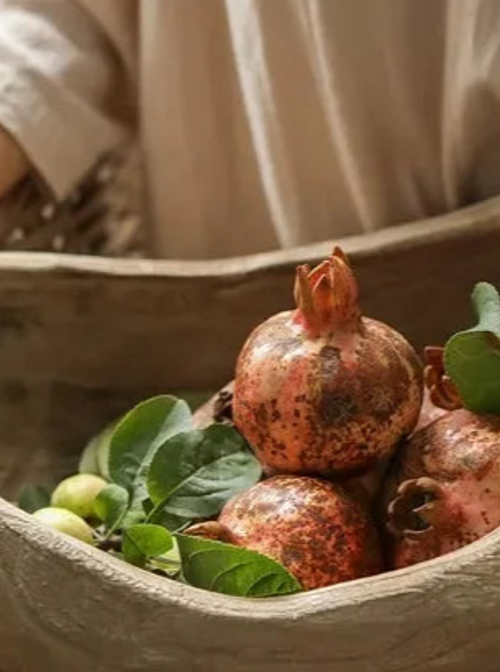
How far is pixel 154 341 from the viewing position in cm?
70

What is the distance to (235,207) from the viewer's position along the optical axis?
2.67ft

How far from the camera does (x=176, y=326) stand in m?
0.70

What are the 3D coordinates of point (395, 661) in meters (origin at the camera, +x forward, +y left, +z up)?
(0.47, -0.05, -0.11)

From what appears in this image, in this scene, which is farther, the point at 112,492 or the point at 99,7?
the point at 99,7

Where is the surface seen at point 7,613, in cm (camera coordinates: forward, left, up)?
(49, 8, -9)

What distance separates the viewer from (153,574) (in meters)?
0.49

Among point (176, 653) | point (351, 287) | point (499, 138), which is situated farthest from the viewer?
point (499, 138)

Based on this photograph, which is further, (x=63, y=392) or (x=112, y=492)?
(x=63, y=392)

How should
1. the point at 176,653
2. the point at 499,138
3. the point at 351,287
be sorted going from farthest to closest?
the point at 499,138
the point at 351,287
the point at 176,653

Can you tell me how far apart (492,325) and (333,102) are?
0.18 metres

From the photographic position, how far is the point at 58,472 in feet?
2.29

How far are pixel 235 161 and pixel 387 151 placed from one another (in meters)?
0.11

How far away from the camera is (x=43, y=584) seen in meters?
0.48

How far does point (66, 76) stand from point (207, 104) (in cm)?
8

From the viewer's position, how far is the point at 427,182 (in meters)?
0.74

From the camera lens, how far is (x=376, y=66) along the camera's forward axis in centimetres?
70

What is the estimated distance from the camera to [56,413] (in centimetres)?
70

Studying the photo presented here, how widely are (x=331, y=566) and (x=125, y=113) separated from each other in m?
0.37

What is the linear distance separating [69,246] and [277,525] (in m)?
0.31

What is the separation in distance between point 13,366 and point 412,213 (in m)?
0.21

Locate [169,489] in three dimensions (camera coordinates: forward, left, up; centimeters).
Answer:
(59, 3, -6)

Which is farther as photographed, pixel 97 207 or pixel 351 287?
pixel 97 207
